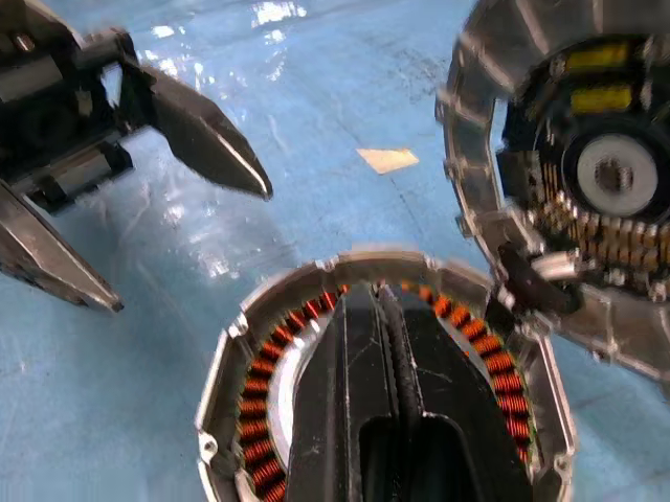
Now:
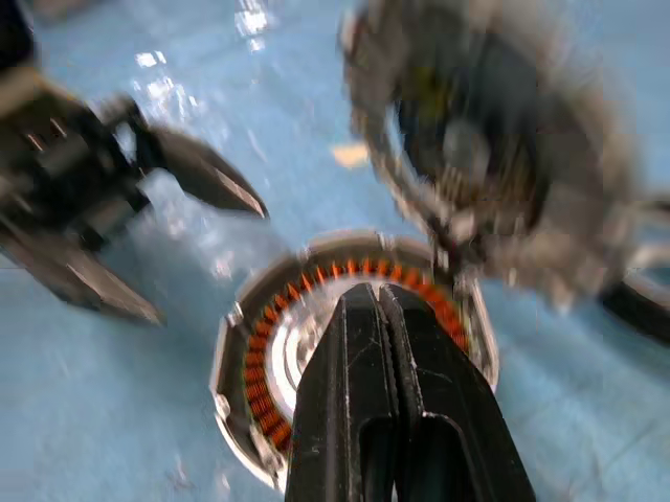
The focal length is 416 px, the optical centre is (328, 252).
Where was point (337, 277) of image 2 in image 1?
hidden
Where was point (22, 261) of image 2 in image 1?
out of view
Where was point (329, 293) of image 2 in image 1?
hidden
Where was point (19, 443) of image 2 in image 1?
out of view
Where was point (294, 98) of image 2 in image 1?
[322, 91]
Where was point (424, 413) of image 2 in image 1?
on the gripper
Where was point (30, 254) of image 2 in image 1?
out of view
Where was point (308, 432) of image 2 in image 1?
on the gripper
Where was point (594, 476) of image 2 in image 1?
out of view
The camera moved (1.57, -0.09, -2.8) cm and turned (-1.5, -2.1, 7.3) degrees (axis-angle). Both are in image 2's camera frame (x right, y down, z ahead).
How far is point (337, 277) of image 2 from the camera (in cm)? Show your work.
Match in image 1: hidden, so can't triangulate
Depth ≈ 14.7 cm
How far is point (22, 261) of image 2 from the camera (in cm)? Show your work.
Match in image 1: out of view, so can't triangulate
Depth ≈ 14.3 cm
